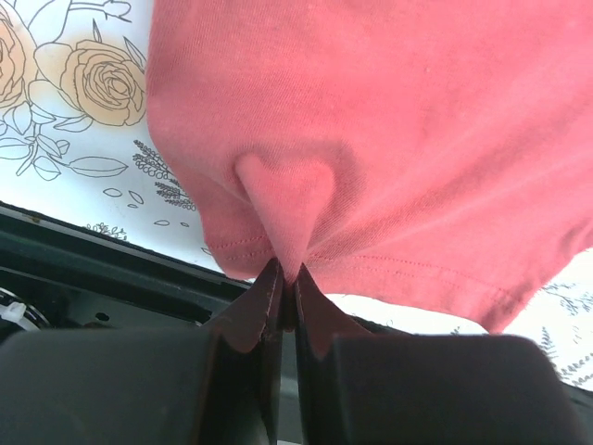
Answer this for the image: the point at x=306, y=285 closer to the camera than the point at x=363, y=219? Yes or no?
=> yes
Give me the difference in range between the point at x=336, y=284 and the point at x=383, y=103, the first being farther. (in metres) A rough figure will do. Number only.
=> 0.04
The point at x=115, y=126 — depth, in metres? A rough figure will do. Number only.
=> 0.12
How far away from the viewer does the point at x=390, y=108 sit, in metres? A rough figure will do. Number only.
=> 0.12
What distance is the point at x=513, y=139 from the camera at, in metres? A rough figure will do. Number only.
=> 0.13
